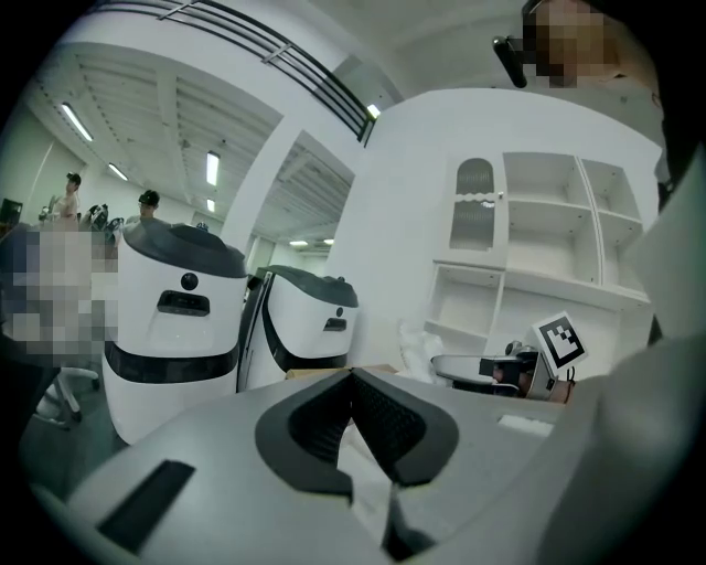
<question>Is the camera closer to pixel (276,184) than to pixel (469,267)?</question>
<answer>No</answer>
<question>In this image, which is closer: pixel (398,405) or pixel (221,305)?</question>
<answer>Pixel (398,405)</answer>
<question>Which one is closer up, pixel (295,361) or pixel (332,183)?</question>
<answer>Pixel (295,361)</answer>
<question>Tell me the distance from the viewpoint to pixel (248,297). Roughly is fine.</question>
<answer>39 inches</answer>
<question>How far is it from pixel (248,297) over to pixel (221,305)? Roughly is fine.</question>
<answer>21 inches</answer>
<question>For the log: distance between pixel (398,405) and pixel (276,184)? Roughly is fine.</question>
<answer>129 inches</answer>
